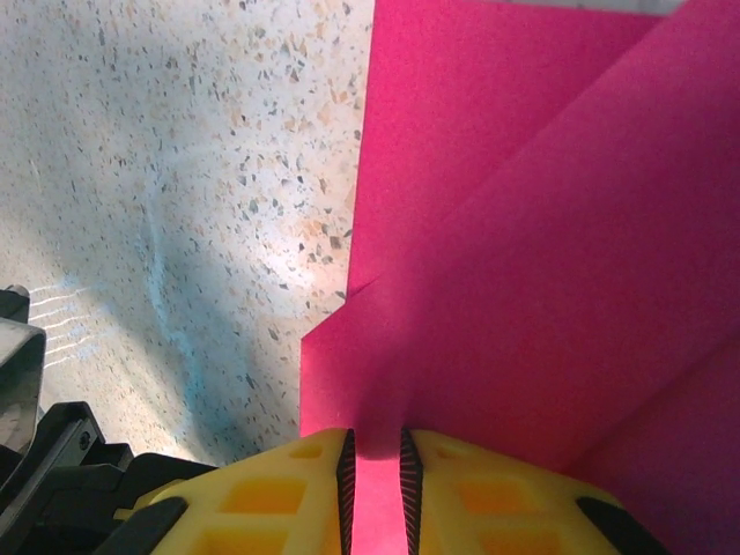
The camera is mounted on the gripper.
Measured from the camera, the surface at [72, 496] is 4.7 inches away.
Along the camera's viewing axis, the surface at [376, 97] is 3.0 inches out.
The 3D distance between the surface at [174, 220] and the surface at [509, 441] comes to 4.8 inches.
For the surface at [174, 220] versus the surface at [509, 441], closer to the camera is the surface at [509, 441].
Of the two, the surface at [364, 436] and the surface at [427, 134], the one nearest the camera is the surface at [427, 134].
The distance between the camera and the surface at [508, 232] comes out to 2.5 inches.
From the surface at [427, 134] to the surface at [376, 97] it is 0.5 inches.
